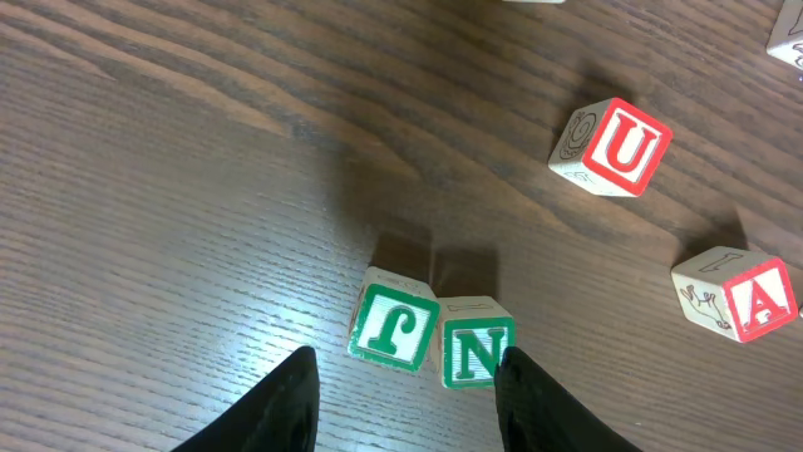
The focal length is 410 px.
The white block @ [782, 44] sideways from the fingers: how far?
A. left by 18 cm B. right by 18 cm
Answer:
B
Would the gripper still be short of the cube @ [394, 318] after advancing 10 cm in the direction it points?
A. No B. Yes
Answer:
A
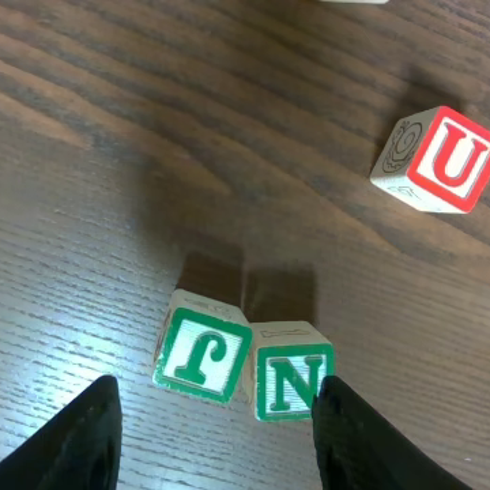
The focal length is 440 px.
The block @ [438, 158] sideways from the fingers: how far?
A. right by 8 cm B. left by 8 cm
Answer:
A
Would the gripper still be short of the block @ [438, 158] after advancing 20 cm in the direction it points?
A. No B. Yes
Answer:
A
